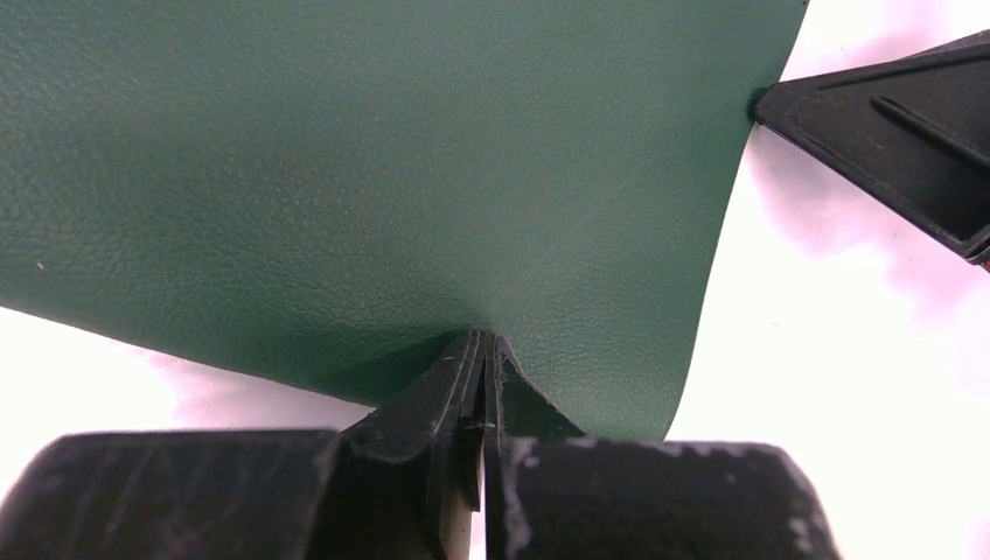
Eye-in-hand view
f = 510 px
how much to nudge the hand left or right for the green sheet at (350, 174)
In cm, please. 3.4 cm to the left
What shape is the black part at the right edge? It is roughly triangular, narrowing to a blunt tip.
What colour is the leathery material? It is dark green.
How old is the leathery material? I can't tell its age from the photo.
